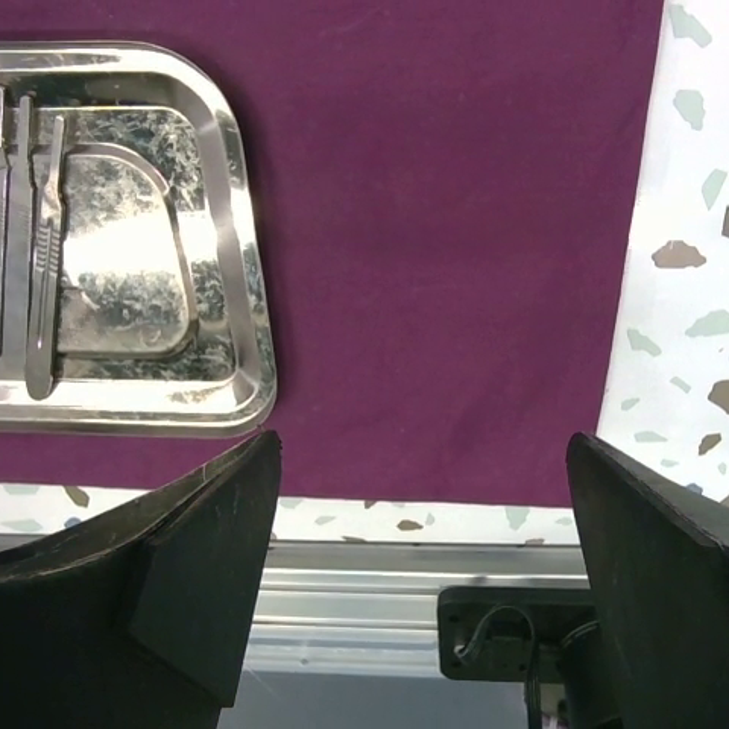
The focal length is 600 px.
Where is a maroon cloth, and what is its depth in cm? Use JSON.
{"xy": [444, 148], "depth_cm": 21.9}
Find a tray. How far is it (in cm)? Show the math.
Location: (164, 350)
Endpoints: (103, 44), (103, 432)
Size in the image = 432 − 44 = 388 px
Physical size ≈ 17.0 cm
Depth = focal length × physical size ÷ size in the image = 600 × 17.0 ÷ 388 = 26.3 cm
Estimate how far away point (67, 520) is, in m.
0.334
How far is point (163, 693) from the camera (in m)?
0.084
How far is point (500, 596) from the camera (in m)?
0.330
